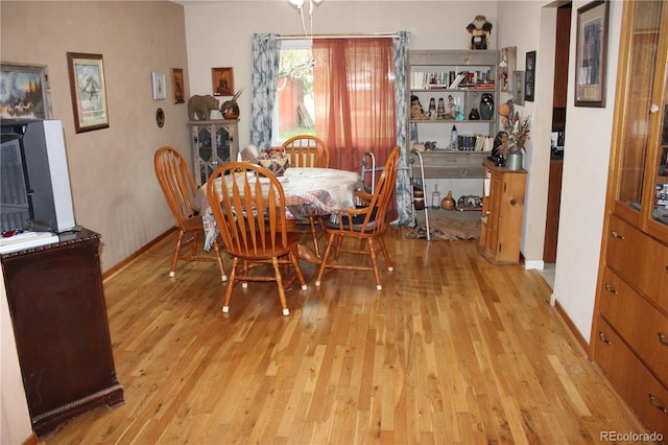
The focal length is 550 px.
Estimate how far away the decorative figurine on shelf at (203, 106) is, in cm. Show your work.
Edge pixels: (187, 107), (219, 107)
Real size ≈ 35.1 cm
Apparent size = 219 - 187 = 32 px
Depth = focal length × real size / apparent size = 550 × 35.1 / 32 = 603.3 cm
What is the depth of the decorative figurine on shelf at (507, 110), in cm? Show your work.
Edge pixels: (506, 101), (506, 124)
Real size ≈ 21.1 cm
Apparent size = 124 - 101 = 23 px
Depth = focal length × real size / apparent size = 550 × 21.1 / 23 = 504.6 cm
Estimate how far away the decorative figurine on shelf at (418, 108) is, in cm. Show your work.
Edge pixels: (411, 95), (423, 120)
Real size ≈ 28.4 cm
Apparent size = √((423 - 411)² + (120 - 95)²) = 28 px
Depth = focal length × real size / apparent size = 550 × 28.4 / 28 = 557.9 cm
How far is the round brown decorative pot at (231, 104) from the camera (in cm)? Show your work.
Edge pixels: (241, 88), (236, 119)
Real size ≈ 33.9 cm
Apparent size = √((241 - 236)² + (119 - 88)²) = 31 px
Depth = focal length × real size / apparent size = 550 × 33.9 / 31 = 601.5 cm
